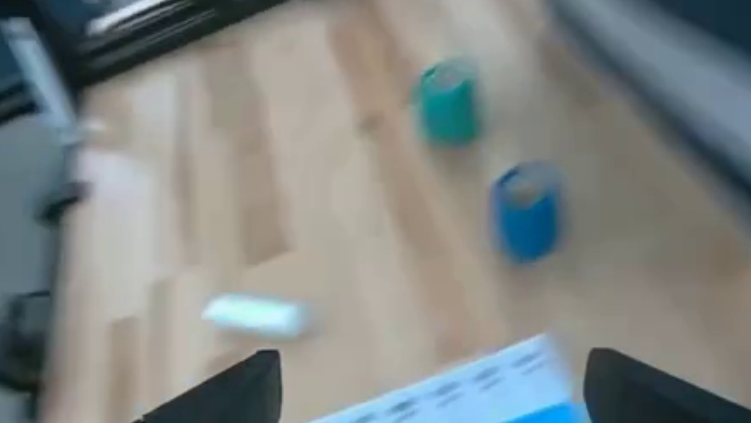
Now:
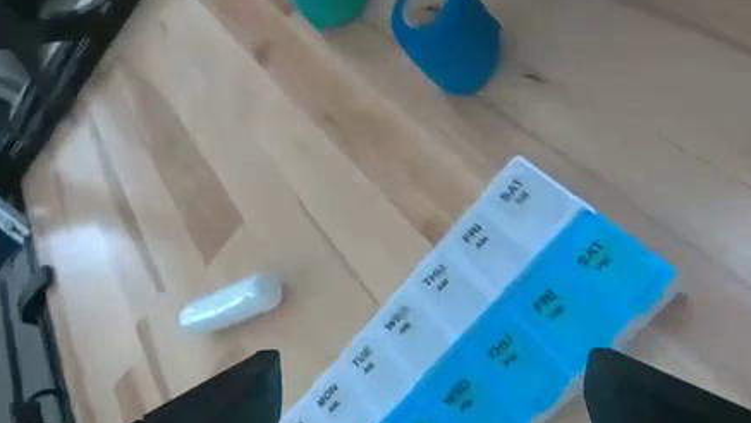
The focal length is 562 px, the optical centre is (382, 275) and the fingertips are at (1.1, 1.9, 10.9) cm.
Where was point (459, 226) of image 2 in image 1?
[479, 363]
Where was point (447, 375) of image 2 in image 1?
out of view
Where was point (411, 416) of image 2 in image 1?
out of view
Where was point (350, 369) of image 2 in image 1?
out of view
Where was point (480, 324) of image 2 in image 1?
out of view
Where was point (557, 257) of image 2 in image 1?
out of view
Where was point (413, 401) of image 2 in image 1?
out of view
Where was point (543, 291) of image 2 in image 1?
out of view
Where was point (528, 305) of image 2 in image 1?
out of view
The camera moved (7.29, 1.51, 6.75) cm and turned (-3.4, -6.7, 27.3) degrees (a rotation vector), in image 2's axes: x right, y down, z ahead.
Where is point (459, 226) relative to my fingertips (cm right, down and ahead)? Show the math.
In image 1: (479, 363)
Lens distortion: small
With the camera's turn undone = (479, 363) rotated by (3.4, 6.7, -27.3) degrees = (568, 261)
Parallax in x = 568 − 459 = 109 px
Pixels from centre = 568 − 382 = 186 px
Depth = (focal length × move right − pixels from centre × move ahead) / parallax = (562 × 7.29 − 186 × 6.75) / 109 = (4096.98 − 1255.5) / 109 = 2841.48 / 109 = 26.1 cm
Right of the camera = (x − centre x) × depth / focal length = (459 − 382) × 26.1 / 562 = 3.6 cm
Down from the camera = (y − centre y) × depth / focal length = (226 − 275) × 26.1 / 562 = -2.3 cm
From the fingertips = (right, down, depth) − fingertips = (3.6, -2.3, 26.1) − (1.1, 1.9, 10.9) = (2.5, -4.2, 15.2) cm
Between the fingers? no
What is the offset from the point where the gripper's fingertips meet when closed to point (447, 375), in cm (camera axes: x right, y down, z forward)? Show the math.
In image 1: out of view, so can't triangulate
Depth ≈ 24.4 cm
Right of the camera = (x − centre x) × depth / focal length = (447 − 382) × 24.4 / 562 = 2.8 cm
Down from the camera = (y − centre y) × depth / focal length = (375 − 275) × 24.4 / 562 = 4.3 cm
From the fingertips = (right, down, depth) − fingertips = (2.8, 4.3, 24.4) − (1.1, 1.9, 10.9) = (1.7, 2.4, 13.5) cm
Between the fingers? no
